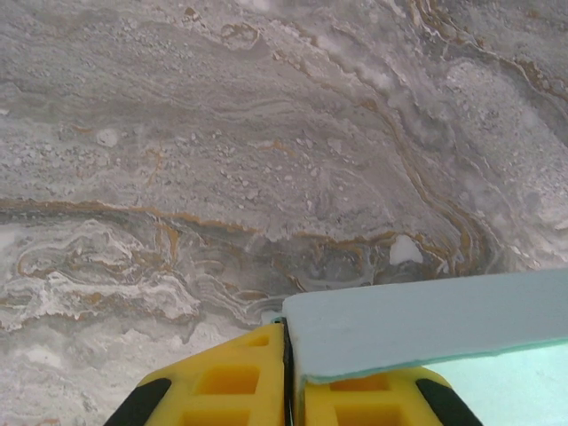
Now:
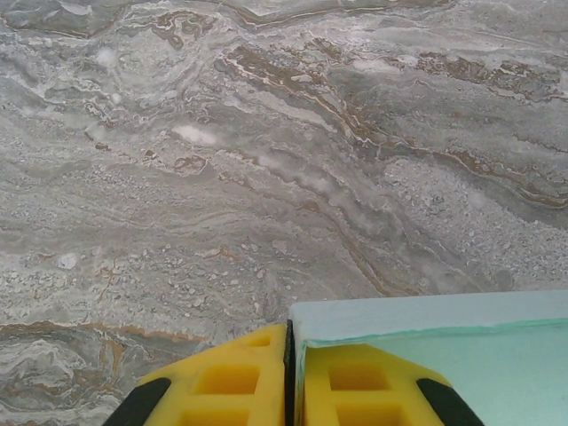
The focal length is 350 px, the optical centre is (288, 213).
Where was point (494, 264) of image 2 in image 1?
[528, 185]
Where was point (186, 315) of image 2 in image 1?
[240, 207]
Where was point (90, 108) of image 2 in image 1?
out of view
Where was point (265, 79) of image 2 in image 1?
out of view
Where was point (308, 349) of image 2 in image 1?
on the gripper
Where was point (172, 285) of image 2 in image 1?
[225, 175]
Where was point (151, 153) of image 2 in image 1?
[192, 12]
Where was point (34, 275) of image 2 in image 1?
[71, 150]
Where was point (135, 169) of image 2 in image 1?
[174, 32]
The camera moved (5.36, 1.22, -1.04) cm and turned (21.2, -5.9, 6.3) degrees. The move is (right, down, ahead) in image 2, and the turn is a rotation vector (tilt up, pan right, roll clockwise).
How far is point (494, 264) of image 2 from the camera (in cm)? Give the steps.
Same point in image 1: (528, 185)
Lens distortion: small
With the camera's turn undone = (528, 185) rotated by (-21.2, 5.9, -6.3) degrees = (595, 288)
Parallax in x = 595 − 494 = 101 px
Pixels from centre = 595 − 288 = 307 px
Depth = (focal length × move right − pixels from centre × move ahead) / parallax = (350 × 5.36 − 307 × (-1.04)) / 101 = (1876 − (-319.28)) / 101 = 2195.28 / 101 = 21.7 cm
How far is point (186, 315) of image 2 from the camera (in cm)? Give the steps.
Same point in image 1: (240, 207)
Lens distortion: small
With the camera's turn undone = (240, 207) rotated by (-21.2, 5.9, -6.3) degrees = (282, 345)
Parallax in x = 282 − 186 = 96 px
Pixels from centre = 282 − 288 = -6 px
Depth = (focal length × move right − pixels from centre × move ahead) / parallax = (350 × 5.36 − (-6) × (-1.04)) / 96 = (1876 − 6.24) / 96 = 1869.76 / 96 = 19.5 cm
